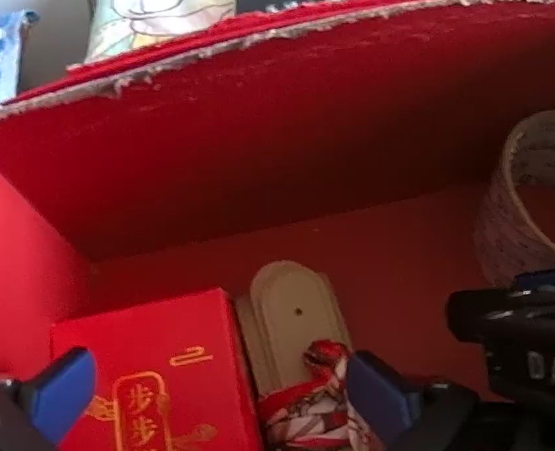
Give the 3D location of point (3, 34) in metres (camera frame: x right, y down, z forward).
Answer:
(-0.266, -0.193, 0.407)

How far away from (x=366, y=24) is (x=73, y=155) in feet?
0.383

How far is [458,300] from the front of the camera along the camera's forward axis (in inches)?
6.46

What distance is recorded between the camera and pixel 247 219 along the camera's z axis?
9.62 inches

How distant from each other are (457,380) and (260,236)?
0.121m

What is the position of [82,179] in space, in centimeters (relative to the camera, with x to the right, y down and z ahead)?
(-7.9, -1.9, 19.0)

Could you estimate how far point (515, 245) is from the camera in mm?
193

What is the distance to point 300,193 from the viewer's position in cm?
23.1

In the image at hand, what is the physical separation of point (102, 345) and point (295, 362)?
79 millimetres

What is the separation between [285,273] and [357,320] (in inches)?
1.86

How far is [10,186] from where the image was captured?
0.595ft

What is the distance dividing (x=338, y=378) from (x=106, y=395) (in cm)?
9.1

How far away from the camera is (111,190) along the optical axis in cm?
20.1

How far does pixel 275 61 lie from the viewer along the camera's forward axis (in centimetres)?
15.7

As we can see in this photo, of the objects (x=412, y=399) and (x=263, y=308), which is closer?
(x=412, y=399)

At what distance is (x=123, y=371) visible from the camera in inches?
7.18

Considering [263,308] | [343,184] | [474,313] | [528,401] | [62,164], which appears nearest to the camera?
[528,401]

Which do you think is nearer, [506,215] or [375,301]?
[506,215]

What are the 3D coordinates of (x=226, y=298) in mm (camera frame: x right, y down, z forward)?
(-21, 30, 197)

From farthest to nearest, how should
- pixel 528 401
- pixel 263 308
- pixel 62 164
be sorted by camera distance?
pixel 263 308
pixel 62 164
pixel 528 401

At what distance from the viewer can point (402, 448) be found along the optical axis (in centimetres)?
7.4

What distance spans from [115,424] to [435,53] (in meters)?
0.184

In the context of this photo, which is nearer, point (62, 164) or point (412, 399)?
point (412, 399)
